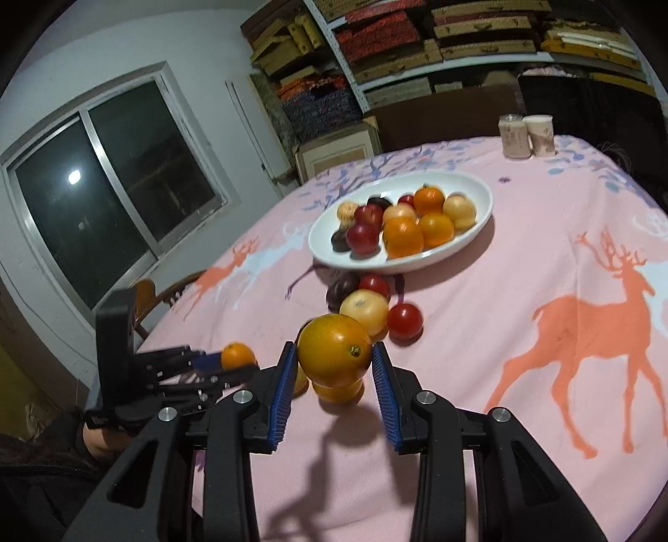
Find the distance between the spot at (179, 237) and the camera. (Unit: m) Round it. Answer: 1.26 m.
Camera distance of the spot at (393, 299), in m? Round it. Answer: 0.25 m.
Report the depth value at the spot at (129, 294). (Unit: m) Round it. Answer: 0.16 m.
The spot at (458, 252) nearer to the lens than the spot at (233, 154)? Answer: Yes.
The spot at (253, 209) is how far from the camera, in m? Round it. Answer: 1.55 m.
